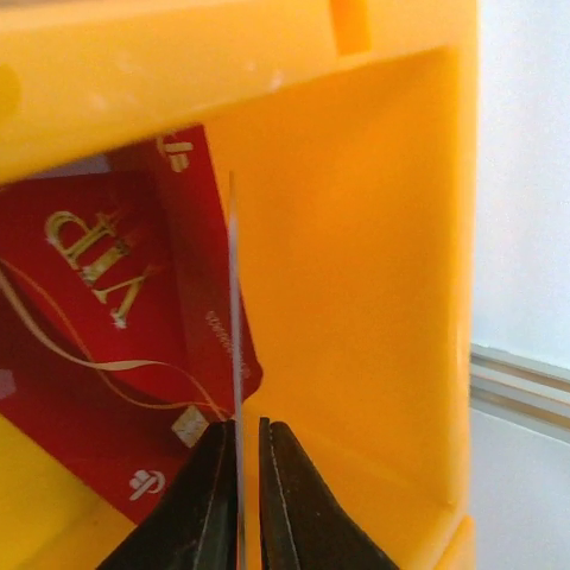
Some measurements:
(1) how far ahead of the gripper tips is the thin credit card at column 234, row 309 along its axis
A. 1.9cm B. 0.9cm C. 7.9cm D. 3.8cm
Solution: D
(2) Which direction and how far sideways to align the fingertips with the thin credit card at column 234, row 309?
Solution: left: 0.4cm
(3) Q: Based on the wrist camera image, which vertical direction must the end effector shift to point directly at the thin credit card at column 234, row 309?
A. up B. down
Solution: A
